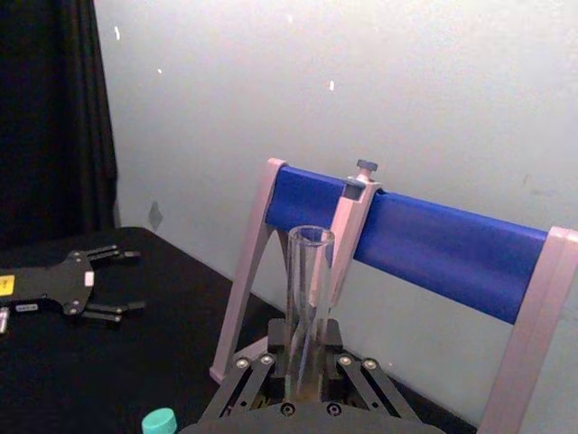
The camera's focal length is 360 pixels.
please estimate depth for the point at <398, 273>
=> about 30.1 cm
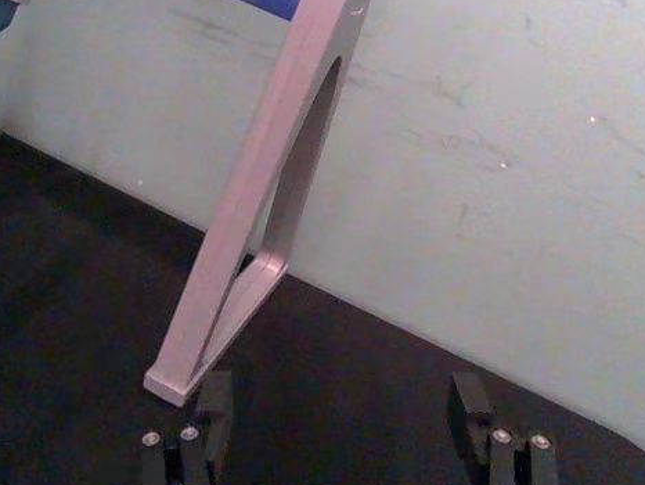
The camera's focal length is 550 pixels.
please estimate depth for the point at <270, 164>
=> about 26.6 cm
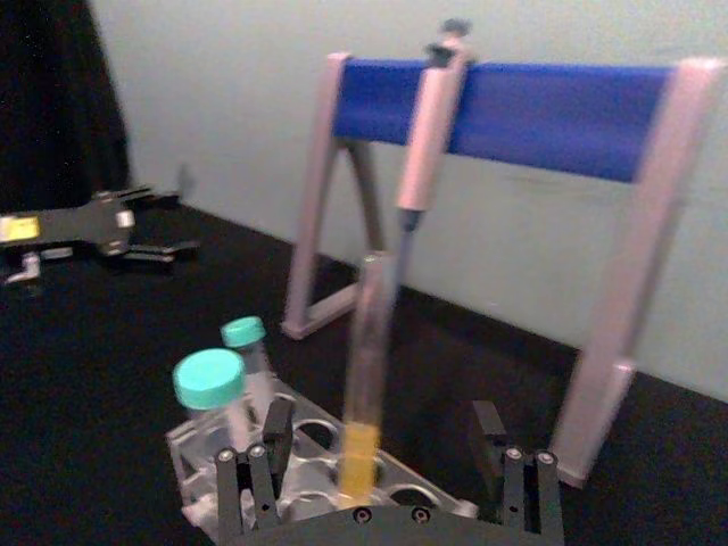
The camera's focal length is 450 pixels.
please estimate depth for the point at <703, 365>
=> about 39.3 cm
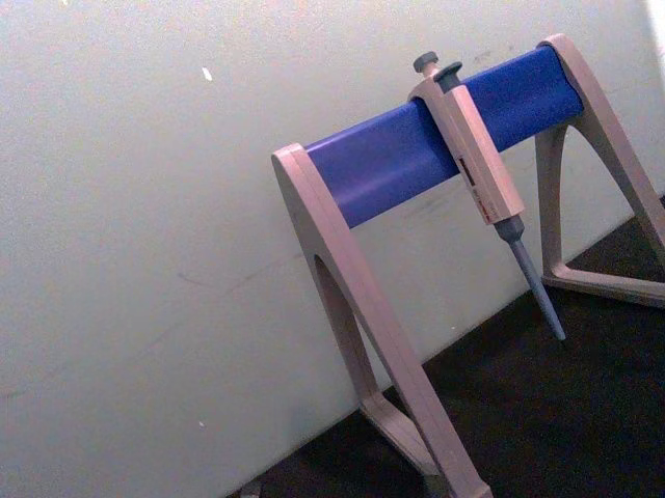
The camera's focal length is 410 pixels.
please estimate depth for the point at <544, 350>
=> about 40.2 cm
